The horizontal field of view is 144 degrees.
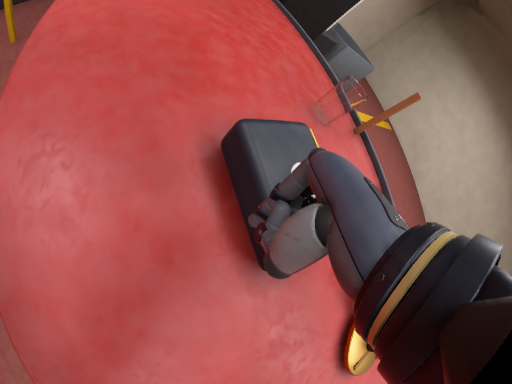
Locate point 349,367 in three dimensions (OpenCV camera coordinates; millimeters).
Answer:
(183, 343, 264)

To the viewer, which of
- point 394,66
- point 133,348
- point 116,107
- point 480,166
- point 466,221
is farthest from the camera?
point 394,66

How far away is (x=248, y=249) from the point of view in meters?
0.266

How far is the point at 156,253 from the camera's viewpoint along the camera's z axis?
0.201 metres

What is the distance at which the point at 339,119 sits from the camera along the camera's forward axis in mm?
546

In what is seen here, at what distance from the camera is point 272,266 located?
0.392 feet

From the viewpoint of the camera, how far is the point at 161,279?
19.5 centimetres

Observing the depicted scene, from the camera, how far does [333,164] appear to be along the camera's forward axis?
0.111 meters

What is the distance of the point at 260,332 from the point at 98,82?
426 mm

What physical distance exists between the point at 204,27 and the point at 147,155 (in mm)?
370

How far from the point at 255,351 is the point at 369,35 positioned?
6587mm

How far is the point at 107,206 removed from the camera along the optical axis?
0.184 metres

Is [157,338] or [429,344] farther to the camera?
[157,338]

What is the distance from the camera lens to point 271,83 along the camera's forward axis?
0.414 meters

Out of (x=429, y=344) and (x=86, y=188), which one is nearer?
(x=429, y=344)

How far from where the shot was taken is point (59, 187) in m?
0.154

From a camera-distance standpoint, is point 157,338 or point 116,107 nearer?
point 157,338

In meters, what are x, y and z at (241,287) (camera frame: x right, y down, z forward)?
(-0.019, 0.123, 0.243)

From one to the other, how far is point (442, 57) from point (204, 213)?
6.477 meters

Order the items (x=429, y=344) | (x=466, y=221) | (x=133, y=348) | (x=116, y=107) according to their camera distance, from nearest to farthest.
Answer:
(x=429, y=344) < (x=133, y=348) < (x=116, y=107) < (x=466, y=221)

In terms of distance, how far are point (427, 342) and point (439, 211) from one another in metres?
6.190

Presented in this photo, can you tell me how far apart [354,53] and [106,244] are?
10.233ft

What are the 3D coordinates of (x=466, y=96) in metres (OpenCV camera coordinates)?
(5.145, -2.334, 2.642)
